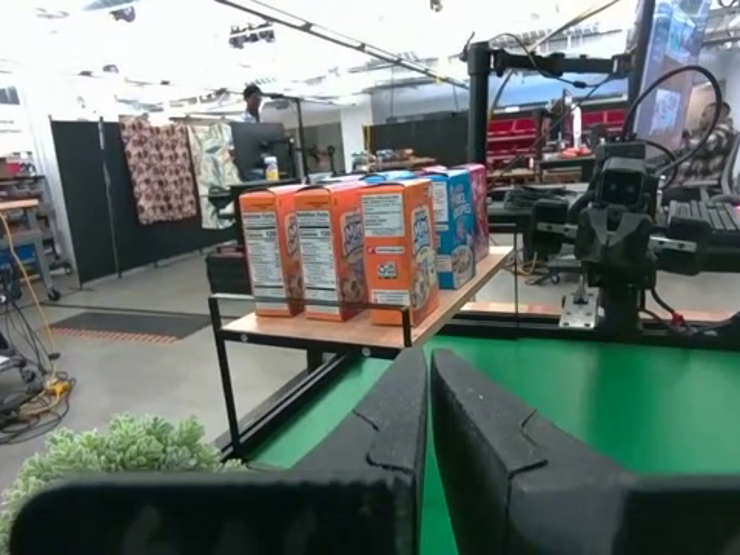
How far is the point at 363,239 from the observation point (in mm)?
426

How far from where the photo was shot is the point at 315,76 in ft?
16.898

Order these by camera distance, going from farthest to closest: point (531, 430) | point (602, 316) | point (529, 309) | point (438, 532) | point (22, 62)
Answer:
point (22, 62)
point (529, 309)
point (602, 316)
point (438, 532)
point (531, 430)

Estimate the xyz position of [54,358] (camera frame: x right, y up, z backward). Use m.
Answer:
(-1.935, -0.497, -3.086)

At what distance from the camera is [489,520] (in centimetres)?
6.5

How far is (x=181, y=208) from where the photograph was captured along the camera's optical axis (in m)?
5.781

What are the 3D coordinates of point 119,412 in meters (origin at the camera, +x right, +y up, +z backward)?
(-1.212, -0.654, -2.428)

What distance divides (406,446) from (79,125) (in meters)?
5.764

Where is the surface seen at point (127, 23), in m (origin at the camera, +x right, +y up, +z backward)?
(-2.419, 2.529, -5.018)

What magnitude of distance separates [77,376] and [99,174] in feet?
9.376

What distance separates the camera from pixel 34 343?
319.8 cm

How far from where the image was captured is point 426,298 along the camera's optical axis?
45.8cm

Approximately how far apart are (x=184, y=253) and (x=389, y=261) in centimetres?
592.9

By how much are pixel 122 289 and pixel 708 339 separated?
511.7cm

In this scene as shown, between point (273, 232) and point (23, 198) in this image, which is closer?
point (273, 232)

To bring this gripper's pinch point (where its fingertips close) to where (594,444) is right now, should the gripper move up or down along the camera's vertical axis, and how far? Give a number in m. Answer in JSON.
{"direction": "down", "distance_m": 0.146}

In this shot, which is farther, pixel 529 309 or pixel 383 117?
pixel 383 117

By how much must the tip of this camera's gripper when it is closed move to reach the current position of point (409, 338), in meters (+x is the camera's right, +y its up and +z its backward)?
(0.019, -0.029, -0.290)

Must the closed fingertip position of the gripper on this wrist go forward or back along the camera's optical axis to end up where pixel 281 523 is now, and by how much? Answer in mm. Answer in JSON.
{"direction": "back", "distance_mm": 73}

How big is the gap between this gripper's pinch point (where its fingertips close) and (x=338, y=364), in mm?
603

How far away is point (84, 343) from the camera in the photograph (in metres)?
3.472

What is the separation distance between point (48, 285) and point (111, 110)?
2.044 metres

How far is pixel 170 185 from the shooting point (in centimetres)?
566.3

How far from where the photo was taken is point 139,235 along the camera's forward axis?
541.8 cm

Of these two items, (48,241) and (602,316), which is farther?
(48,241)

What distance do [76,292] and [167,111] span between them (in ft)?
7.177

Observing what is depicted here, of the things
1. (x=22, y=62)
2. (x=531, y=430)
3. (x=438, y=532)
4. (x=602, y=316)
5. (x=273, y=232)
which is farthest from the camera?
(x=22, y=62)
